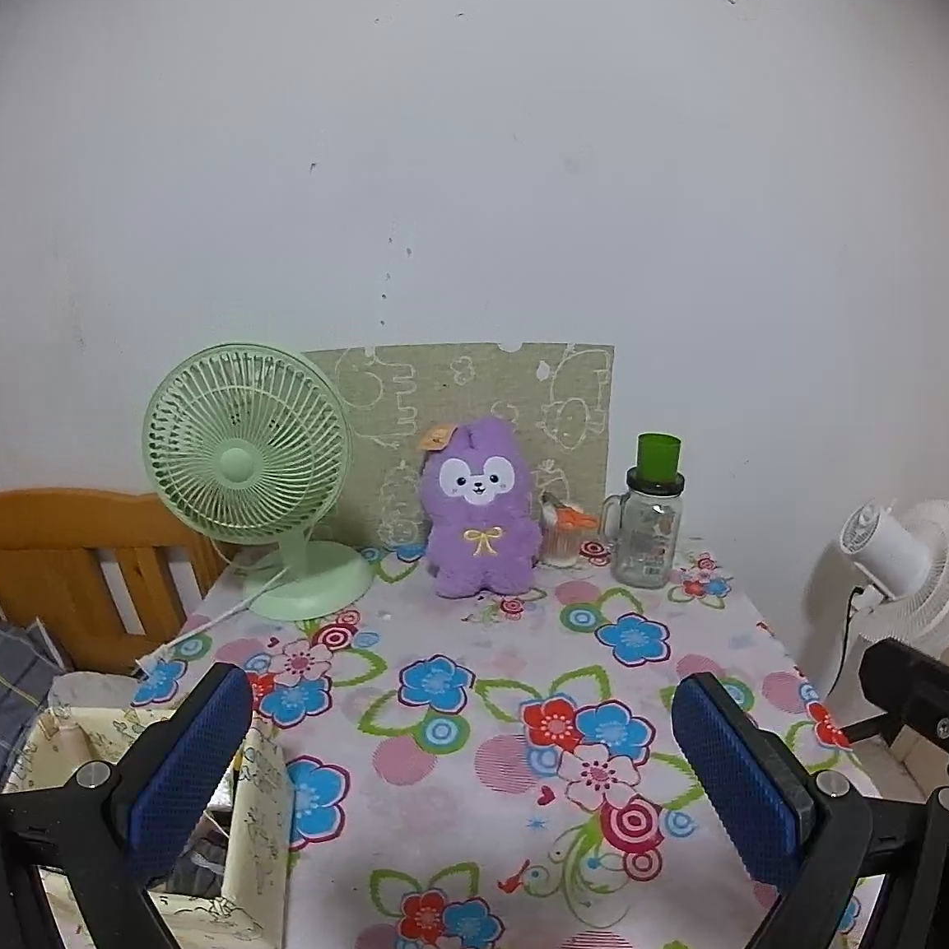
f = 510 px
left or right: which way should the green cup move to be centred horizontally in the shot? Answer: Left
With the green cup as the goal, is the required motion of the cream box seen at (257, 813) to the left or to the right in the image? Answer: Right
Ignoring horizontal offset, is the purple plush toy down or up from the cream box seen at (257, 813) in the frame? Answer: Up
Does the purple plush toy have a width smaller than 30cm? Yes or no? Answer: Yes
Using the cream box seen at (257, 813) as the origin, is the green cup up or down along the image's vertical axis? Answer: Up
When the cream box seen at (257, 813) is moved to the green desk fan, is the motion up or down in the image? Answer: Up
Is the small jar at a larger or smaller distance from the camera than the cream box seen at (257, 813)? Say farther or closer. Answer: Farther
